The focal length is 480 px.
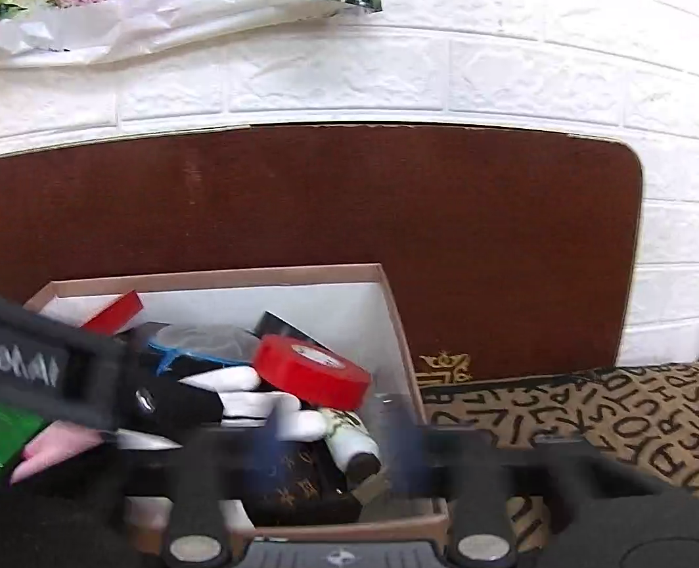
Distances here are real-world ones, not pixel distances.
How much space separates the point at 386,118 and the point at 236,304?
20.9cm

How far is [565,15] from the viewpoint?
1.308ft

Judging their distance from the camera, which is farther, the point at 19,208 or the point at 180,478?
the point at 19,208

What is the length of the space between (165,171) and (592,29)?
432mm

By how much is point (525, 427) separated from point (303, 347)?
0.663 feet

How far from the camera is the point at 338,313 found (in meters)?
0.408

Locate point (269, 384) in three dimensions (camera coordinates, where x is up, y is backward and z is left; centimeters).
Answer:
(-5.9, -28.3, 4.7)

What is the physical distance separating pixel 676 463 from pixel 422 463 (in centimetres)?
34.8

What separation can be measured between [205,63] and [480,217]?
275mm

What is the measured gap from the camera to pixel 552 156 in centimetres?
40.0

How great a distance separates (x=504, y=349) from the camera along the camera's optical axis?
454 mm

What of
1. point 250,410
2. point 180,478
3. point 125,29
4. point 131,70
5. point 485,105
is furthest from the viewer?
point 485,105

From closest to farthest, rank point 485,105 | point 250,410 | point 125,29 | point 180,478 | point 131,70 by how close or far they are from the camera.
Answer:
point 180,478, point 250,410, point 125,29, point 131,70, point 485,105

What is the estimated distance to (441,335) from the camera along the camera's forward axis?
1.458ft

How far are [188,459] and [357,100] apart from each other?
38.4 centimetres

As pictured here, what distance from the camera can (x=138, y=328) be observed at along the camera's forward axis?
0.366 meters

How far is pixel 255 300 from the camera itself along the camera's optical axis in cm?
40.4

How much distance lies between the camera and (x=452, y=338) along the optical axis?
1.465ft

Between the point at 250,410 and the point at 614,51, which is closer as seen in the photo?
the point at 250,410

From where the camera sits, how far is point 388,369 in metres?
0.316

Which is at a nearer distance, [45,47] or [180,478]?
[180,478]

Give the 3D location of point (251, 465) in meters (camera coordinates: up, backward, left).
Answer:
(-0.035, -0.089, 0.019)

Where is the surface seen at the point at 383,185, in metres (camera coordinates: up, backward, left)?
(0.081, -0.399, -0.028)
